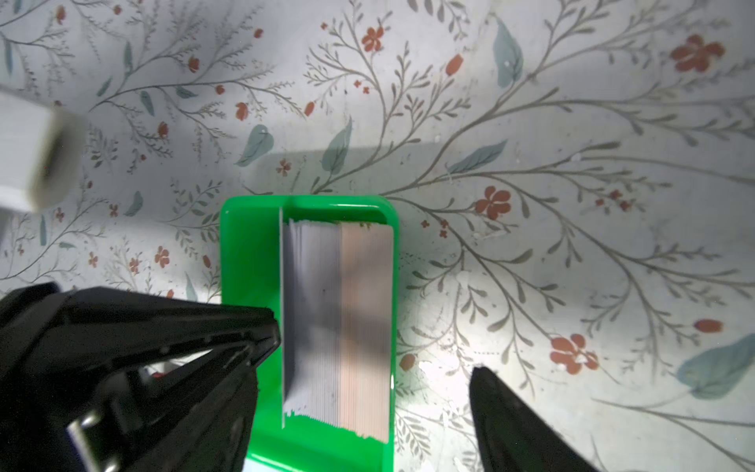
How far must I translate sideways so my jaws align with the small green tray at pixel x=310, y=446? I need it in mm. Answer in JSON. Count right as positive. Answer: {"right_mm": -28}
How far forward must the end effector still travel before its fingertips come level with the small green tray at pixel x=310, y=446? I need it in mm. Answer in JSON. Answer: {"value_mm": 16}
How far should the fingers shift up or down, in the wrist frame, to be in line with the small green tray at pixel x=310, y=446? I need it in mm. Answer in JSON. Count down as positive. Answer: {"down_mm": 73}
